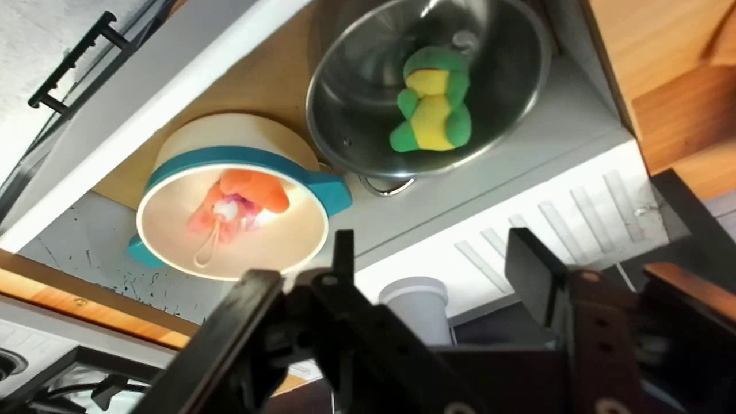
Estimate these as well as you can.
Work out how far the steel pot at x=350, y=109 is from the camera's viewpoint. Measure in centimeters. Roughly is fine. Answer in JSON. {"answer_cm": 26}
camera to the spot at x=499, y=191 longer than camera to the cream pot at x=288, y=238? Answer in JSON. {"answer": false}
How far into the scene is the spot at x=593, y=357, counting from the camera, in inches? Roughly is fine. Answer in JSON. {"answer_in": 3}
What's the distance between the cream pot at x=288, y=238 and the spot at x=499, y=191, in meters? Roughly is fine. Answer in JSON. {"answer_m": 0.17}
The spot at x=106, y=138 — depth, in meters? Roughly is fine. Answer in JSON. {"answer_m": 0.21}
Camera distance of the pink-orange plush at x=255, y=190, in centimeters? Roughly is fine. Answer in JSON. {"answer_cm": 30}
